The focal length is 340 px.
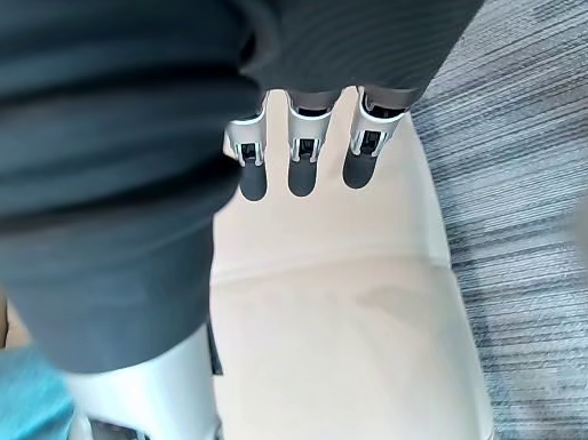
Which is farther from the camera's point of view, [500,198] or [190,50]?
[500,198]

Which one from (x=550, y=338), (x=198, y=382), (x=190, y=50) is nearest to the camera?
(x=190, y=50)

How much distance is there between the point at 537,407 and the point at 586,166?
33.2 centimetres

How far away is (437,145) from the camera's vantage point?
1.914 feet

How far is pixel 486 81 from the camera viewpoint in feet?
1.843

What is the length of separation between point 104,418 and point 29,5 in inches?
2.66

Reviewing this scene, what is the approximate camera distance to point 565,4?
0.526 meters

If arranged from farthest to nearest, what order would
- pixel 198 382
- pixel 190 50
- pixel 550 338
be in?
pixel 550 338, pixel 198 382, pixel 190 50

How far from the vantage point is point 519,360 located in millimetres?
499

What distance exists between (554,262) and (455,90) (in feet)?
0.975

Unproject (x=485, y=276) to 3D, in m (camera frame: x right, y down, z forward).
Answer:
(0.281, 0.083, 0.528)

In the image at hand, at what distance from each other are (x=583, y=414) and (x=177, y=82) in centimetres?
63.0

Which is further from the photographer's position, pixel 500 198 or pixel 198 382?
pixel 500 198

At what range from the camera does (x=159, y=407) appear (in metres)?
0.065

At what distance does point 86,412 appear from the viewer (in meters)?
0.065

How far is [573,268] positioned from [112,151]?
1.945ft

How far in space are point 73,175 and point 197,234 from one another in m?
0.023

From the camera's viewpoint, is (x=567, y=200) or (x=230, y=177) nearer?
(x=230, y=177)

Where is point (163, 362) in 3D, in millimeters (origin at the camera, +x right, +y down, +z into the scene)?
(-24, 26, 63)

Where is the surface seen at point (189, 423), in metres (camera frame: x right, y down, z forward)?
(-0.021, 0.041, 0.070)

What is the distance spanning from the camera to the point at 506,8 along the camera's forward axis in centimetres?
56.3

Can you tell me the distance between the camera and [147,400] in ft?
0.207

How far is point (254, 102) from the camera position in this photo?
0.063m
